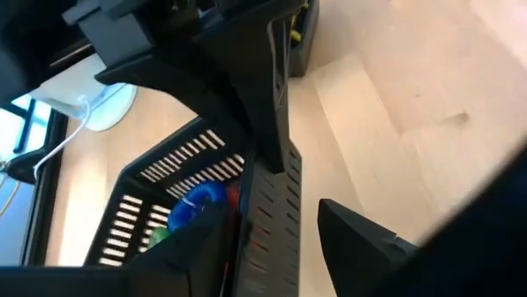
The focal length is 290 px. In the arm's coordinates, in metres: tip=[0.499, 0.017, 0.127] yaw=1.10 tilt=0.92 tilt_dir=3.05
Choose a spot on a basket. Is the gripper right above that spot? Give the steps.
Basket: pixel (202, 155)
Where the gripper would land: (280, 217)
Gap right in the picture ≈ -0.063 m
Gap up in the picture ≈ 0.059 m
Picture right, in the arm's axes = (cos(yaw), sin(yaw)) = (cos(1.10), sin(1.10)) = (0.454, 0.891)
Picture up, in the arm's axes = (-sin(yaw), cos(yaw)) = (-0.891, 0.454)
Move = gap right × picture right + gap up × picture up = -0.063 × (0.454, 0.891) + 0.059 × (-0.891, 0.454) = (-0.081, -0.029) m
Target = tip + move = (0.499, 0.017) + (-0.081, -0.029) = (0.418, -0.012) m
Distance to move = √((-0.081)² + (-0.029)²) = 0.086 m
Lined up (within 0.02 m)? 0.086 ≥ 0.02, so no
